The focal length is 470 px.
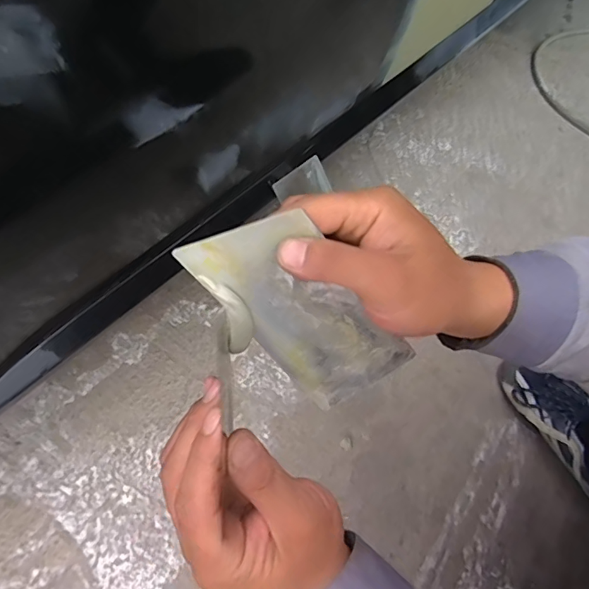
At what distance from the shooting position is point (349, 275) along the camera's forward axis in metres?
0.245

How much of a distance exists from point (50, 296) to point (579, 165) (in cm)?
106.6

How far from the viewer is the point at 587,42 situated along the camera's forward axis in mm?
1273

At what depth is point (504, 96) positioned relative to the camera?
1130 mm

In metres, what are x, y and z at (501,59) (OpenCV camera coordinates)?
(0.533, -0.605, 1.215)

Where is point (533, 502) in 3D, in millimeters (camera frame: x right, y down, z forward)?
(352, 307, 696)

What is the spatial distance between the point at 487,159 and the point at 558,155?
0.513ft

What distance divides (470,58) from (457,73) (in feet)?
0.284

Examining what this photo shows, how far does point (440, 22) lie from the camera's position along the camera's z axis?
1.021 metres

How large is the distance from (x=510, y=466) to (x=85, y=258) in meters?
0.756

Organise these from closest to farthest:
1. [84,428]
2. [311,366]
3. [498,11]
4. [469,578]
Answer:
1. [311,366]
2. [469,578]
3. [84,428]
4. [498,11]

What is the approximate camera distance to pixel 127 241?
31.88 inches

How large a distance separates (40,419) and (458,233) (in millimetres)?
815

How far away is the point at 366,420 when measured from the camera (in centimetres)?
73.2

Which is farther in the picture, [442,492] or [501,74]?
[501,74]

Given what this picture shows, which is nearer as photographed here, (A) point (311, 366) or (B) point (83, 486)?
(A) point (311, 366)

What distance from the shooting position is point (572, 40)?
1.278 meters

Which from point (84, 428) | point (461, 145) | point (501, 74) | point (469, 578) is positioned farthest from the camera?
point (501, 74)

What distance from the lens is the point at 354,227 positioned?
261 mm

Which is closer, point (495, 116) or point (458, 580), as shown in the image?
point (458, 580)

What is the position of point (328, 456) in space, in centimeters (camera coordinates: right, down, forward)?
(5.3, 24.9, 72.3)

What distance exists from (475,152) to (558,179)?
179 mm

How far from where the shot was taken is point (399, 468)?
72.0 cm
